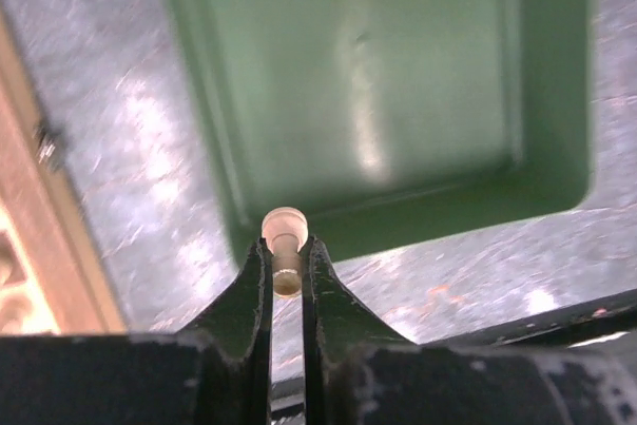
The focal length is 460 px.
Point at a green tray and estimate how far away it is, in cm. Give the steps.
Pixel: (389, 56)
Edges: (197, 100), (587, 100)
Size in the image = 587 - 197 = 390 px
Real size ≈ 19.5 cm
Depth = focal length * real size / size in the image = 460 * 19.5 / 390 = 23.0 cm
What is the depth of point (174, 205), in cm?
26.3
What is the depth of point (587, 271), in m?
0.311
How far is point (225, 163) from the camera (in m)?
0.259
